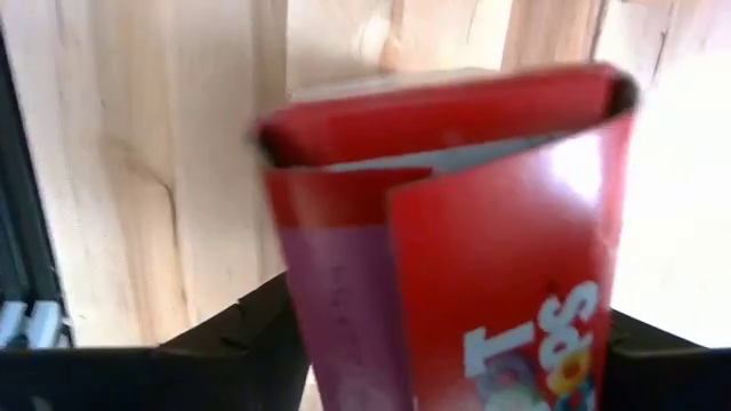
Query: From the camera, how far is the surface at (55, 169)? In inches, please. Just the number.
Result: 6
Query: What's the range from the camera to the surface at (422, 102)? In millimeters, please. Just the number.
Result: 48
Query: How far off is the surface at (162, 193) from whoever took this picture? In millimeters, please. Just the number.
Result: 150
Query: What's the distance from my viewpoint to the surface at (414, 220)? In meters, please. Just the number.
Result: 0.04
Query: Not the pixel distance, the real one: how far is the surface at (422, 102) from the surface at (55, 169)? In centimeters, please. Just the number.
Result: 16
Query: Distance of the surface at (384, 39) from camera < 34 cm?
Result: yes
